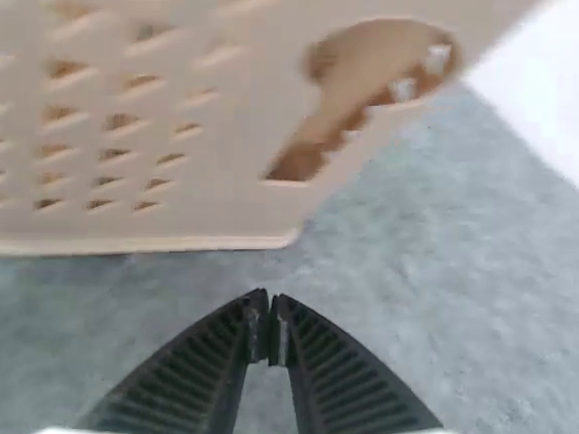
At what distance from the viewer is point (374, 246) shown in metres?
0.241

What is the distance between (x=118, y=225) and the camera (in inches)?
6.61

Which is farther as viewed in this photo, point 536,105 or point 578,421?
point 536,105

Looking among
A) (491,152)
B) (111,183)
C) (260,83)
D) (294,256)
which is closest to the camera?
(260,83)

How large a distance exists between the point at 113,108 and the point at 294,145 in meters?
0.062

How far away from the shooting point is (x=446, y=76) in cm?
13.0

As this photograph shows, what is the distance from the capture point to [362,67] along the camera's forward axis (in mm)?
126

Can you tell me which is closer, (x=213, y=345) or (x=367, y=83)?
(x=213, y=345)

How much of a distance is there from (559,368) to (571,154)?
19.6cm

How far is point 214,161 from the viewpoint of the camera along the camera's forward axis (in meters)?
0.141

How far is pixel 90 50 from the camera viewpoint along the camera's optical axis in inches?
3.79

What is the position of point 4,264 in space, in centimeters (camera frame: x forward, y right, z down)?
(16.6, -10.1, 1.7)

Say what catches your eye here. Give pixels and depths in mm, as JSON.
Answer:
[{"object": "cup", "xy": [378, 68], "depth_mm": 127}, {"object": "basket wall", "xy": [127, 128], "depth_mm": 120}]

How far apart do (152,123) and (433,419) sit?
0.310 ft

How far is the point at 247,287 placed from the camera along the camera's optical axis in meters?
0.200

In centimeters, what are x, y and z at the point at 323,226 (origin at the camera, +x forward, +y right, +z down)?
(23.3, 1.8, 0.5)

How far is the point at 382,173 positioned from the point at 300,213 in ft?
0.322

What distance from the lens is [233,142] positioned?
134 mm
